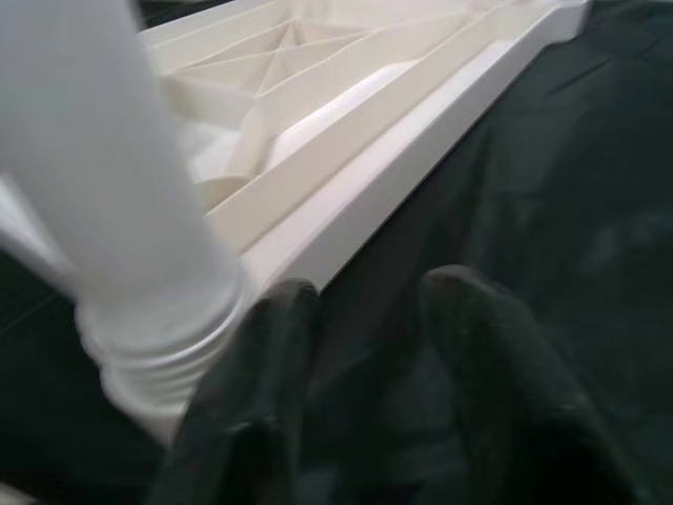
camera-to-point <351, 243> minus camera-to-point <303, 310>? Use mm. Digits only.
91

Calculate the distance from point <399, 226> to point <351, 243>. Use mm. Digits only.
30

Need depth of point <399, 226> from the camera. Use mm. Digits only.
189

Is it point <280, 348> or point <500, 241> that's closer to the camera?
point <280, 348>

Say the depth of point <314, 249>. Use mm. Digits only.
150

